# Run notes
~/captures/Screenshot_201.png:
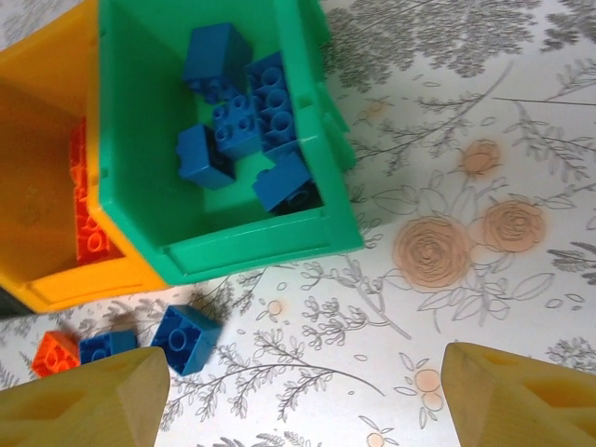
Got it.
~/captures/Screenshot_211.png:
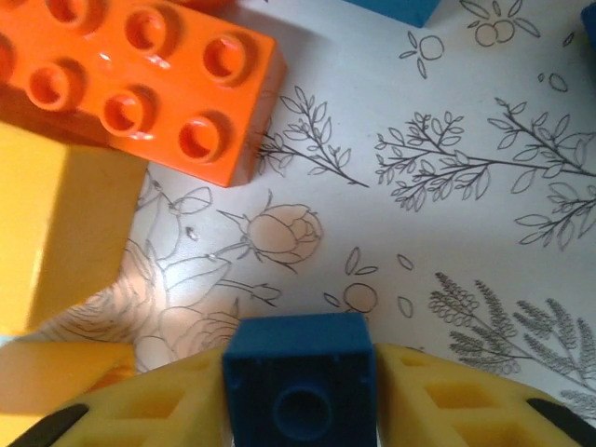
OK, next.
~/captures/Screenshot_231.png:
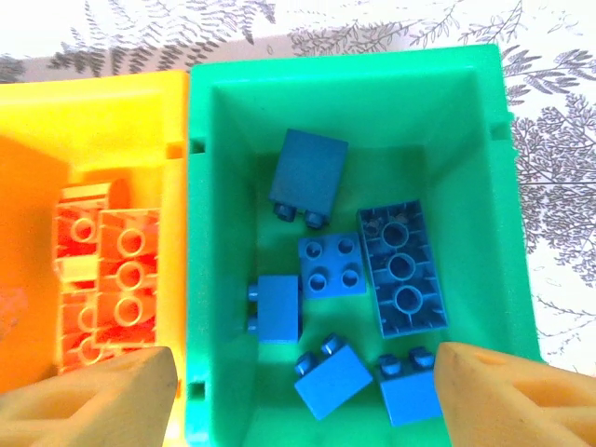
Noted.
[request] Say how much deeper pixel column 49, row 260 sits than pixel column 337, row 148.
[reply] 2.8 cm
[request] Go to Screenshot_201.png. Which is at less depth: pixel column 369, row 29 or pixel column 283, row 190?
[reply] Pixel column 283, row 190
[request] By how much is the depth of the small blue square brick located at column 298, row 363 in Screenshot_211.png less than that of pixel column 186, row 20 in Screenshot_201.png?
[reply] 15.9 cm
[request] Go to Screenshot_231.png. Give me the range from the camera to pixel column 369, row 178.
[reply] 20.7 cm
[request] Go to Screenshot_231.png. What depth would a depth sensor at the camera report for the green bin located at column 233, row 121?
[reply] 16.6 cm
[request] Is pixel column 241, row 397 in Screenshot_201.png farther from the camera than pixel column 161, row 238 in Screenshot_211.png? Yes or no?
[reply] Yes
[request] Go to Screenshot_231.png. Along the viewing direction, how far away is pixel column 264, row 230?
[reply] 20.7 cm
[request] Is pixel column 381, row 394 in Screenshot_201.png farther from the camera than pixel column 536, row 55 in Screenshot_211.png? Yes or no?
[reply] Yes
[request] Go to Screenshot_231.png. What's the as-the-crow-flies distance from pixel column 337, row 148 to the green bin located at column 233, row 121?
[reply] 5.2 cm
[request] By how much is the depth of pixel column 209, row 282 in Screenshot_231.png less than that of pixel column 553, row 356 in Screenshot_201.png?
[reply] 3.4 cm
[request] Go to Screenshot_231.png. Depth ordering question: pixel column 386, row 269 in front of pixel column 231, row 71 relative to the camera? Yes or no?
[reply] No
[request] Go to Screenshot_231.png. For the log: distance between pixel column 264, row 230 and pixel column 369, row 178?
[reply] 6.6 cm
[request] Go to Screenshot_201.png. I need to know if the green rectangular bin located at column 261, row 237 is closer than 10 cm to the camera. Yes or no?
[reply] No
